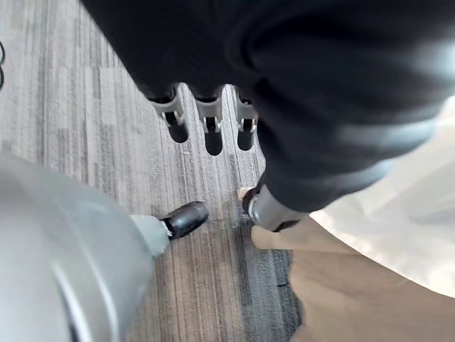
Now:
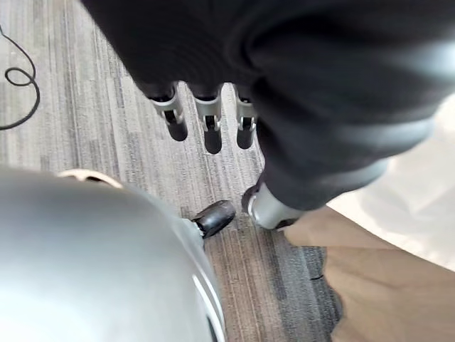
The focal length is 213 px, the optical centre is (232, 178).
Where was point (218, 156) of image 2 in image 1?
[196, 156]
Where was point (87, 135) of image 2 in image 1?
[57, 123]
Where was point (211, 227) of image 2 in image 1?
[181, 228]
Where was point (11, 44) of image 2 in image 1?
out of view
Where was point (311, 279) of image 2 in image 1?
[277, 286]
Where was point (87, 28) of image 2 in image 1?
[70, 16]
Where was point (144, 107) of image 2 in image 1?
[123, 100]
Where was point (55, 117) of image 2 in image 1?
[25, 101]
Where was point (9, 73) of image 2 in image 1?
out of view
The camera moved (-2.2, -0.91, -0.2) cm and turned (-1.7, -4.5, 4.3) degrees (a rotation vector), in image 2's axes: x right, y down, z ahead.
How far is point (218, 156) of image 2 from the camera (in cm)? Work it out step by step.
Match in image 1: (196, 156)
Lens distortion: small
With the camera's turn undone = (196, 156) rotated by (1.7, 4.5, -4.3) degrees = (211, 152)
Parallax in x = 211 - 218 = -7 px, too small to triangulate
Estimated depth ≈ 58.9 cm
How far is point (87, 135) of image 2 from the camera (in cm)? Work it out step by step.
Match in image 1: (57, 123)
Lens distortion: small
With the camera's turn undone = (57, 123) rotated by (1.7, 4.5, -4.3) degrees = (79, 132)
Parallax in x = 79 - 87 = -8 px, too small to triangulate
Estimated depth ≈ 56.3 cm
